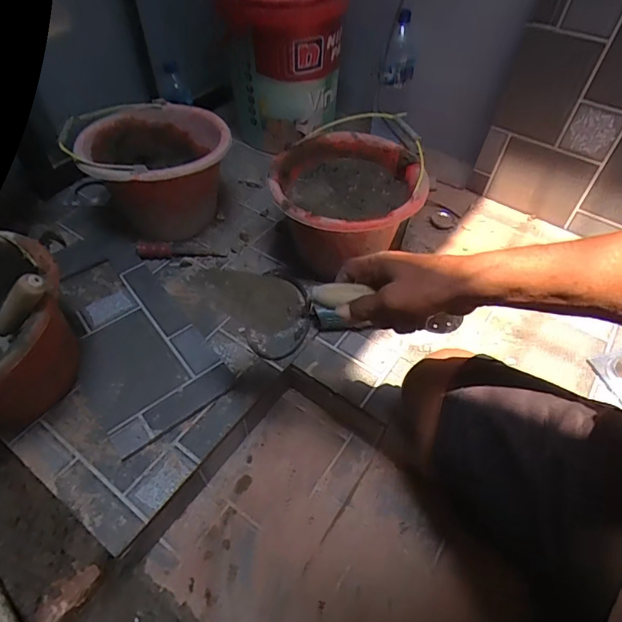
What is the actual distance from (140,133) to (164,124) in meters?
0.06

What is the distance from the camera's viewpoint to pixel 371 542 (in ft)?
2.17

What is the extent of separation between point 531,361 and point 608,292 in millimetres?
473

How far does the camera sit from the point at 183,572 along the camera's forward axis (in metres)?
0.64

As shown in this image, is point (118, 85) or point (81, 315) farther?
point (118, 85)

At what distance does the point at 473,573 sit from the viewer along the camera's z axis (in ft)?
1.97

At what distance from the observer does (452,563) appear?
2.036 ft

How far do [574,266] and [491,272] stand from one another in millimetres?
63

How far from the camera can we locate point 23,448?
671 millimetres

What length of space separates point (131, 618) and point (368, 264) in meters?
0.59

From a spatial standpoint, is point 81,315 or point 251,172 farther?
point 251,172

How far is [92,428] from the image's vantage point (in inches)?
27.14

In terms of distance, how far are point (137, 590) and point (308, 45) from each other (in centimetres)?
107.4

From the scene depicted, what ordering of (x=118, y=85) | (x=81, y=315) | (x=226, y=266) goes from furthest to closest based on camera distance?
(x=118, y=85) > (x=226, y=266) > (x=81, y=315)

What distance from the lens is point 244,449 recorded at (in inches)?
29.39

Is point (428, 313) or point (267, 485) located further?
point (267, 485)

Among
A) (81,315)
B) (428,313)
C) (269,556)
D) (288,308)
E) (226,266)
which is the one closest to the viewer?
(428,313)

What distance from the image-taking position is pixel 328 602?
0.62 m

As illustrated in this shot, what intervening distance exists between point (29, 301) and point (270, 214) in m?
0.56

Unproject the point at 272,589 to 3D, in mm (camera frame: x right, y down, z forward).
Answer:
(-55, 401, 632)

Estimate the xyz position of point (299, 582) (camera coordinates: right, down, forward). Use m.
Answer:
(-0.017, 0.394, 0.637)

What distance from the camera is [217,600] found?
2.045 feet

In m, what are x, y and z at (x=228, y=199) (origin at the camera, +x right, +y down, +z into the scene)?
(-0.191, -0.256, 1.008)
